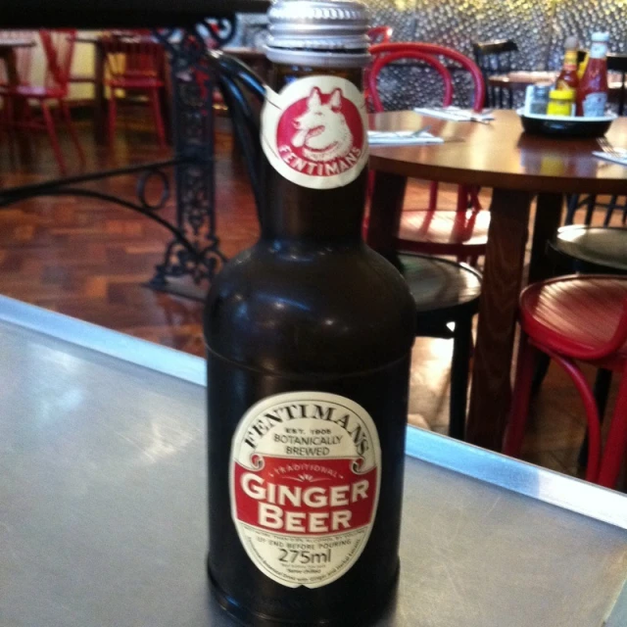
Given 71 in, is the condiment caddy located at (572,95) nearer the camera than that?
no
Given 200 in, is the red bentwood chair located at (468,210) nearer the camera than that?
yes
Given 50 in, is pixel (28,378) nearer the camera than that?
no
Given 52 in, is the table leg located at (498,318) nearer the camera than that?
no
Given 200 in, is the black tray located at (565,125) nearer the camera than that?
yes
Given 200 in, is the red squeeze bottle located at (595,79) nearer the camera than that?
yes
